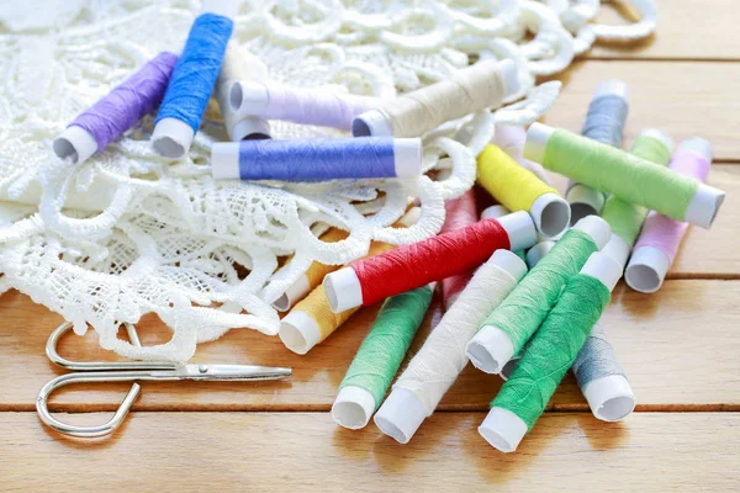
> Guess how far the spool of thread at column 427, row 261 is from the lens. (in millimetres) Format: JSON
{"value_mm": 364}
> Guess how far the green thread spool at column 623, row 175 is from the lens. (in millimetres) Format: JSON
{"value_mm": 393}
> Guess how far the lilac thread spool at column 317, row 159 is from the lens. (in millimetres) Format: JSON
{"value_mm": 391}
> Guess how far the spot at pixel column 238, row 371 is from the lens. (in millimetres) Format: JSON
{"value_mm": 352}
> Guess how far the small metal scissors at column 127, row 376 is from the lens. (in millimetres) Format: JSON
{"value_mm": 351}
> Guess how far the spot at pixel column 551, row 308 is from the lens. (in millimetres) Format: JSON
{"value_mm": 353}
